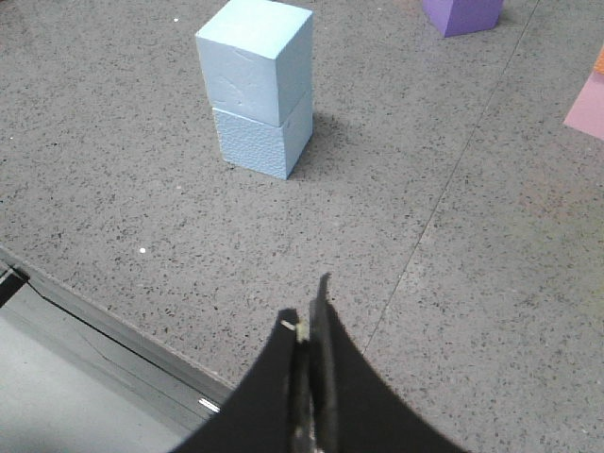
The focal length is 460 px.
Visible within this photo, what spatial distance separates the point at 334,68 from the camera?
1.554ft

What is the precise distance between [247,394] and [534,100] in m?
0.454

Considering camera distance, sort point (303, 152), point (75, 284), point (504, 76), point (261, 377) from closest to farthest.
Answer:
point (261, 377)
point (75, 284)
point (303, 152)
point (504, 76)

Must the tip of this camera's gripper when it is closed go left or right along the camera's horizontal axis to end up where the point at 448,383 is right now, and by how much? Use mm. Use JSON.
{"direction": "right", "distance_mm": 90}

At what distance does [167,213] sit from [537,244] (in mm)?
284

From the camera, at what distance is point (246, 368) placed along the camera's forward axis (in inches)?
11.71

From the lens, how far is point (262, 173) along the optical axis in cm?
39.3

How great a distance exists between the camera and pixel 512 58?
0.480m

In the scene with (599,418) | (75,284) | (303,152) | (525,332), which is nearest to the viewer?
(599,418)

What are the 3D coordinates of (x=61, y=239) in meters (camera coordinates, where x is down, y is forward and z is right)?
(0.018, 0.356, -0.180)

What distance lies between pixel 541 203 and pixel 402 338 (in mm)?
167

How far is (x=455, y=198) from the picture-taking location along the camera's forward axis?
1.231 feet

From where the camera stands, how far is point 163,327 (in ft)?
1.030

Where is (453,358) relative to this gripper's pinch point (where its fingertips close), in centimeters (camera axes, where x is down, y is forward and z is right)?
(6.0, 18.4, 9.6)

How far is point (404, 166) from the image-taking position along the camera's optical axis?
39.6 cm

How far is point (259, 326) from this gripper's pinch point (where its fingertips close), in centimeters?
20.4

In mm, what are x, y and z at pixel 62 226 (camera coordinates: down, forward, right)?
(8, 363, -183)

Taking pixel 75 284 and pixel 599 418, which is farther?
pixel 75 284

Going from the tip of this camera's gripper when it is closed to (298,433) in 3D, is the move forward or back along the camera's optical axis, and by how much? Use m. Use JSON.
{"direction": "back", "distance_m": 0.039}

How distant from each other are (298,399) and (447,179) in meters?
0.333

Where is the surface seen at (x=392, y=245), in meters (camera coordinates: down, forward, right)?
(0.023, 0.350, 0.070)

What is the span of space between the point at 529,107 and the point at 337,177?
20.2 cm

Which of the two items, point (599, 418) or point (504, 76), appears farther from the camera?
point (504, 76)

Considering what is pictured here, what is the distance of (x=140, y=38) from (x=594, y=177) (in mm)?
460

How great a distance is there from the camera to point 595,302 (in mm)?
322

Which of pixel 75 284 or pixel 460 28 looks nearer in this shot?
pixel 75 284

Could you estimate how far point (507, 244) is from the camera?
350mm
